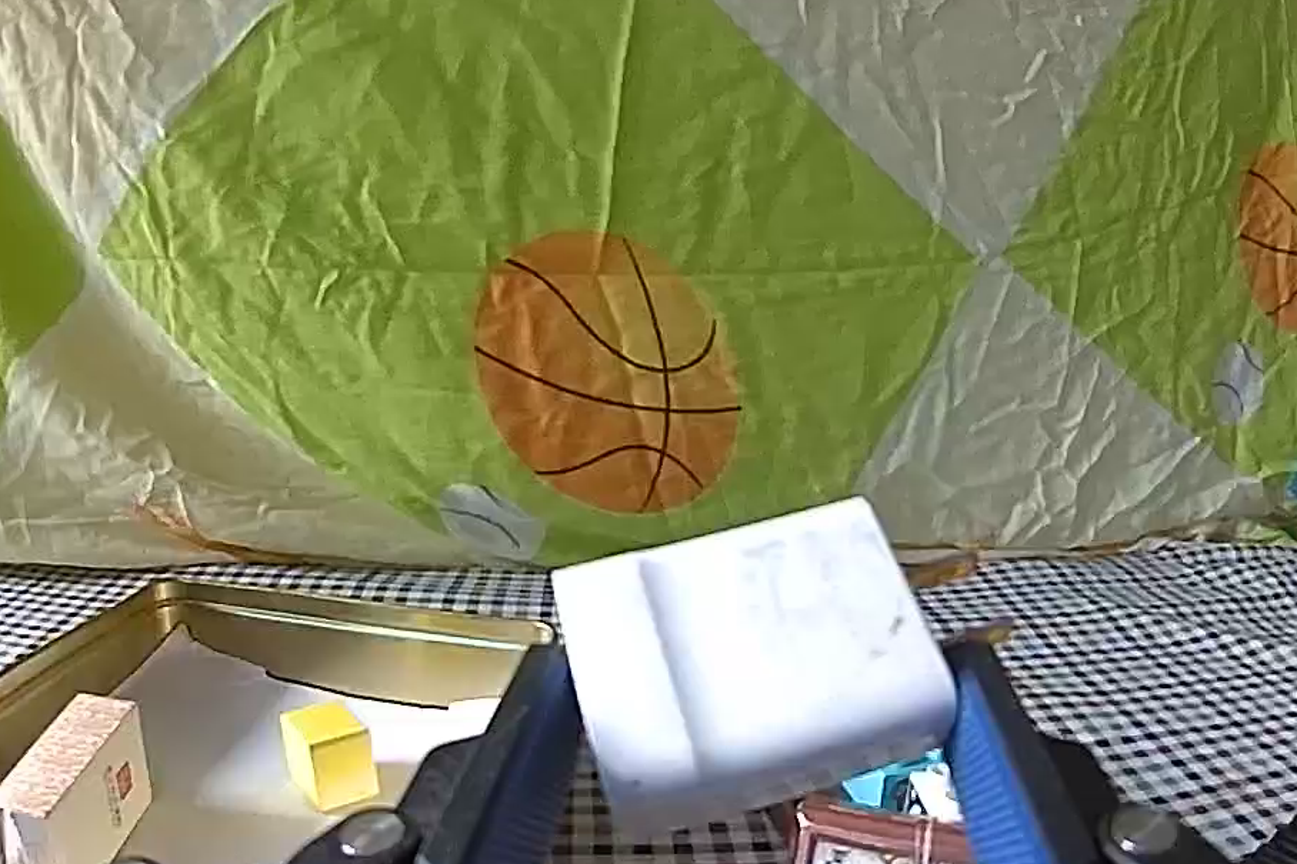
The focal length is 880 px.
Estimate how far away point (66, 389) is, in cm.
40.1
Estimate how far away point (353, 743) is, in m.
0.267
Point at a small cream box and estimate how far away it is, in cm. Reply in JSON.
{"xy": [72, 797], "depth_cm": 18.0}
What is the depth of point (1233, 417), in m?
0.625
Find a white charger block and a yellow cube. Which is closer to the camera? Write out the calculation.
White charger block: at (747, 667), depth ≈ 10.8 cm
Yellow cube: at (326, 746), depth ≈ 25.9 cm
Compare the depths: 10.8 < 25.9
Closer: white charger block
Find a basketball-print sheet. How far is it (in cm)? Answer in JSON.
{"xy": [342, 42], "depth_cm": 39.9}
